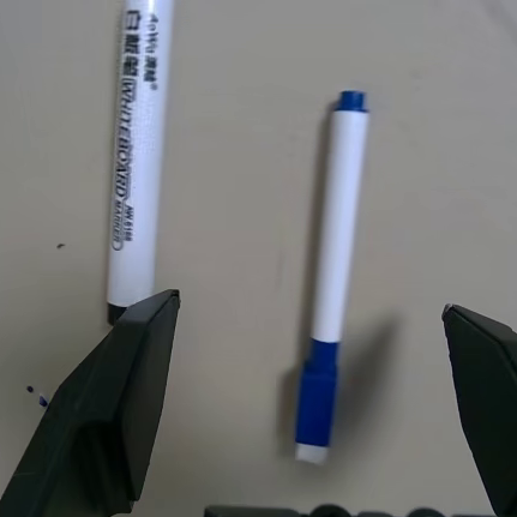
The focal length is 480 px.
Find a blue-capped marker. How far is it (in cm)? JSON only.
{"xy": [336, 240], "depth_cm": 13.6}
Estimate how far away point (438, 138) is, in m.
0.128
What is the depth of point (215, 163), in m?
0.138
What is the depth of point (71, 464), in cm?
7.3
